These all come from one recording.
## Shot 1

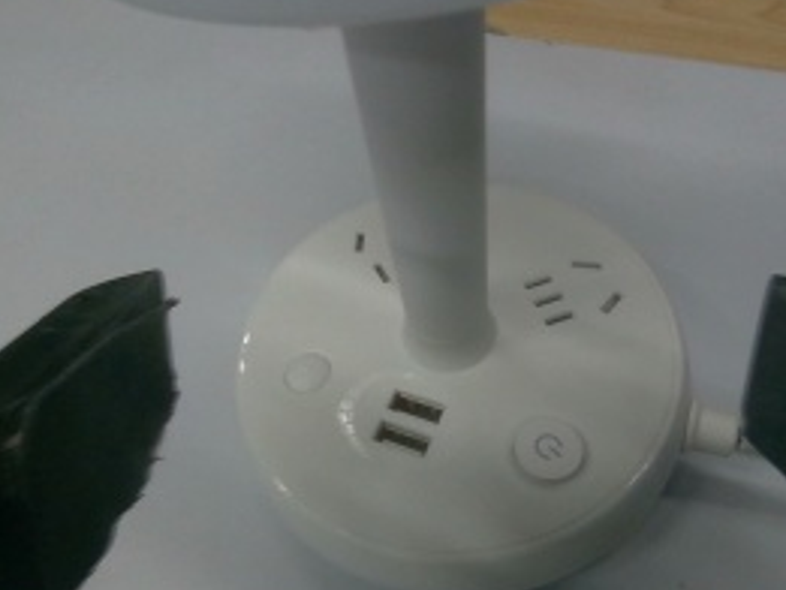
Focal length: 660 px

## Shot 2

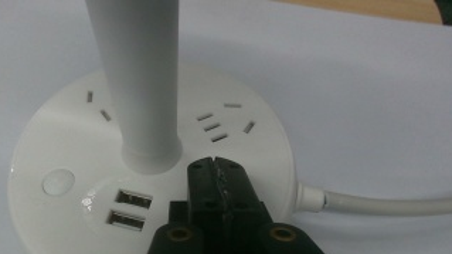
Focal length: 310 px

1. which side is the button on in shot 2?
Left
